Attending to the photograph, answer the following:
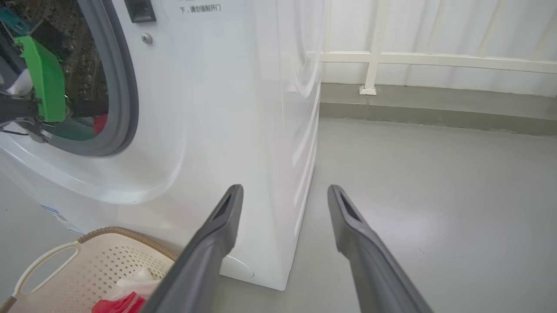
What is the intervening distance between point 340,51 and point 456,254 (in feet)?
2.55

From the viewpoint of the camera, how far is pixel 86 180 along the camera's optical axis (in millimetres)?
349

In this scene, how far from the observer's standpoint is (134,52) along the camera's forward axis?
17.7 cm

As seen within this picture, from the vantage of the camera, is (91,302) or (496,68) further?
(496,68)

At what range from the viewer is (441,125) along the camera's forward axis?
2.772 ft

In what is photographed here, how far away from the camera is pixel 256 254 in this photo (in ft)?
0.98

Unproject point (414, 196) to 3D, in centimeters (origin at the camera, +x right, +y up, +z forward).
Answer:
(38.0, -11.7, 57.8)

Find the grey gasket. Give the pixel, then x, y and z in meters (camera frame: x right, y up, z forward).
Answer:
(126, 87), at (-0.142, 0.063, 0.199)

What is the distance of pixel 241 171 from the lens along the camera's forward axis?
0.20 meters

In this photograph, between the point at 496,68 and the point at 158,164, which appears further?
the point at 496,68

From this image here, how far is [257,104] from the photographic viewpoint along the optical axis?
0.508 feet

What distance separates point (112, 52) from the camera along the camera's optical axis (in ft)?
0.59

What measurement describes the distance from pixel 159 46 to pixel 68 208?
453 millimetres

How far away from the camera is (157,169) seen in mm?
270

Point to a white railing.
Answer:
[435, 58]

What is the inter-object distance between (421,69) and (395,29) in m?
0.24

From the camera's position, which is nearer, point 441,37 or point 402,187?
point 402,187

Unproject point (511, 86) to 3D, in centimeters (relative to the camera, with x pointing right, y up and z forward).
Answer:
(104.4, 29.9, 89.3)

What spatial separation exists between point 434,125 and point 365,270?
3.268 ft
